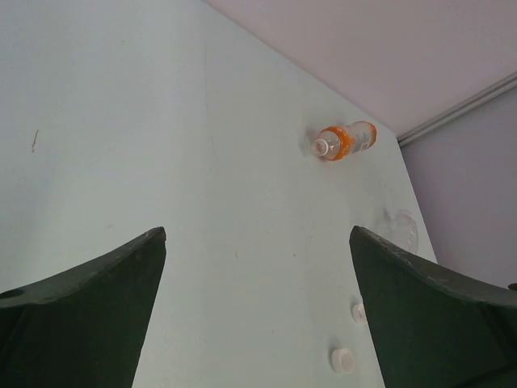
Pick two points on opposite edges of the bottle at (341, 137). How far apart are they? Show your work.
Actual size ≈ 5.7 cm
Edge pixels: (338, 126), (348, 154)
Size in the image = √((348 − 338)² + (154 − 126)²) = 30 px
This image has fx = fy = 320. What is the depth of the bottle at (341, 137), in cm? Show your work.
Depth = focal length × actual size ÷ size in the image = 320 × 5.7 ÷ 30 = 60.8 cm
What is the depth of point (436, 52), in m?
0.708
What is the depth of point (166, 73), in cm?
43.4
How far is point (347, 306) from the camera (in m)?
0.494
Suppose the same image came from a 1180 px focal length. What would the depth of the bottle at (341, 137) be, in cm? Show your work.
Depth = focal length × actual size ÷ size in the image = 1180 × 5.7 ÷ 30 = 224.2 cm
